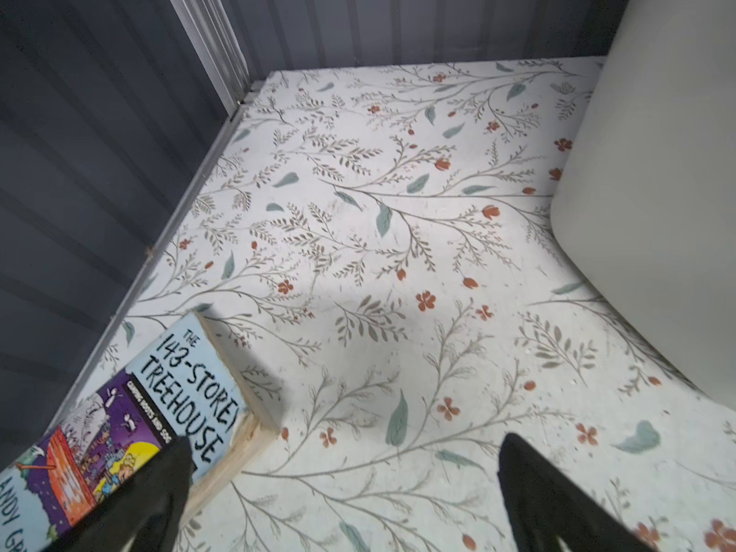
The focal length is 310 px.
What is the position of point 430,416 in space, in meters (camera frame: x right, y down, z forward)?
(0.042, 0.092, 0.221)

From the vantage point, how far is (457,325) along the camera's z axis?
25.0cm

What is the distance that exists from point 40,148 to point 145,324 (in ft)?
0.595

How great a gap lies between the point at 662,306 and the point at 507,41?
0.373 m

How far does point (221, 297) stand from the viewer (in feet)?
0.944

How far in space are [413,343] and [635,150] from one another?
166 mm

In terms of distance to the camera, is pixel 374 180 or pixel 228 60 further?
pixel 228 60

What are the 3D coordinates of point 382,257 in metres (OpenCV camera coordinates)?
(0.012, -0.016, 0.288)

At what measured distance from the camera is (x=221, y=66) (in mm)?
469

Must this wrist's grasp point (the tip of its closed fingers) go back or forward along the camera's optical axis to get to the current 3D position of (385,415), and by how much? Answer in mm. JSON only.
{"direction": "forward", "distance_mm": 131}

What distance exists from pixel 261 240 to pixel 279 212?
0.037 metres

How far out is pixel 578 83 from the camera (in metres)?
0.366

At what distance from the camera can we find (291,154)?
0.374 meters

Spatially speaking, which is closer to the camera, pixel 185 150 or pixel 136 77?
pixel 136 77

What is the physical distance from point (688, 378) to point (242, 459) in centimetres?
27.6

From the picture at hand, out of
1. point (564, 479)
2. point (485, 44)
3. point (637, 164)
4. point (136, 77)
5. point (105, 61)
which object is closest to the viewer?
point (564, 479)

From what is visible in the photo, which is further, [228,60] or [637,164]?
[228,60]

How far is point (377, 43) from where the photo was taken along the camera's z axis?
1.435ft

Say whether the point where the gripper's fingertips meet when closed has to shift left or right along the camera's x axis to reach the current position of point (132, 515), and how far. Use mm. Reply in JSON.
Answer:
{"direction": "left", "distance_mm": 44}

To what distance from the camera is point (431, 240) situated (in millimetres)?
290

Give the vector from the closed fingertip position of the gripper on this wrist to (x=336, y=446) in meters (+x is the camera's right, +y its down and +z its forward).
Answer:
(-0.014, 0.062, 0.124)

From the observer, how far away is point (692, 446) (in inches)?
7.85

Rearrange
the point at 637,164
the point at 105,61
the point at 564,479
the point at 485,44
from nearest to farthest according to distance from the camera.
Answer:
the point at 564,479 → the point at 637,164 → the point at 105,61 → the point at 485,44

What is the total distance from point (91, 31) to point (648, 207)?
0.492 metres

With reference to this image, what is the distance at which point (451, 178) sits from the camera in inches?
12.72

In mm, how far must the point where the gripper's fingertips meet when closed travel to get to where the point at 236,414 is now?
139

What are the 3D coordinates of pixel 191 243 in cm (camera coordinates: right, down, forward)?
(-19.5, -3.3, 32.7)
